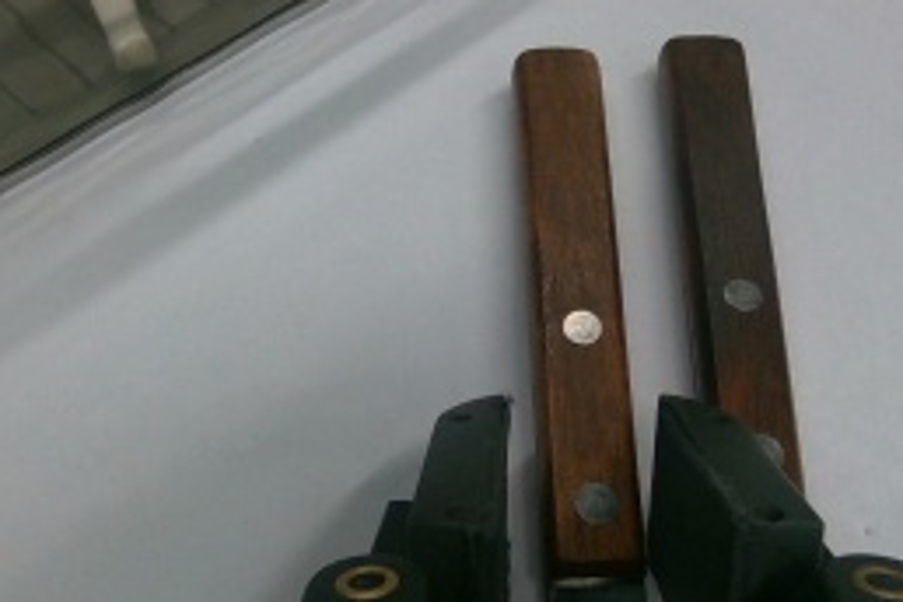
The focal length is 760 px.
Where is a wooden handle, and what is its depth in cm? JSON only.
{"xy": [582, 404], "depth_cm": 9.4}
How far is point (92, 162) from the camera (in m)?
0.14
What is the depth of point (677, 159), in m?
0.14
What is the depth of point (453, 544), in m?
0.07
